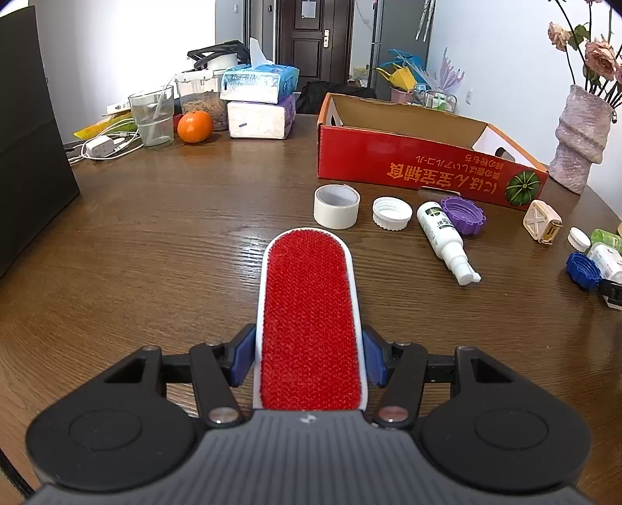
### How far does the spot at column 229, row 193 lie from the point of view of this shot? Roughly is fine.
32 centimeters.

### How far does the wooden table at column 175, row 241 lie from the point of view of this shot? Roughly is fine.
26 centimeters.

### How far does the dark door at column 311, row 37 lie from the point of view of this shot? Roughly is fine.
347 centimeters.

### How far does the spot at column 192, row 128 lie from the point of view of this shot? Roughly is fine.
42 centimeters.

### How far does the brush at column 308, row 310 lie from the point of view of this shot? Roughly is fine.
14 centimeters.

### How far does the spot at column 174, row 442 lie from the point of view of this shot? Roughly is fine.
5 centimeters.

